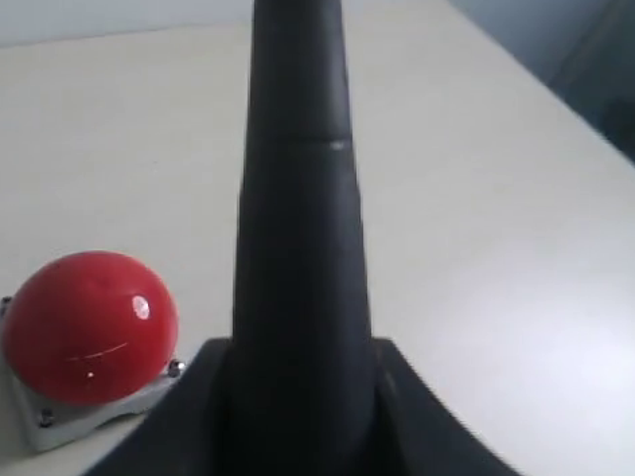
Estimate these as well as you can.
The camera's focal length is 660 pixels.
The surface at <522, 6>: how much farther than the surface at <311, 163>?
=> 97.5 cm
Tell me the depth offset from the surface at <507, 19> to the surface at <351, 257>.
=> -97.9 cm
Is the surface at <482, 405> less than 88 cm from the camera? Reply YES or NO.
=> YES
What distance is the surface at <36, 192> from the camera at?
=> 46.2 cm
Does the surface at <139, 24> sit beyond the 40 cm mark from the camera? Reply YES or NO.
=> YES
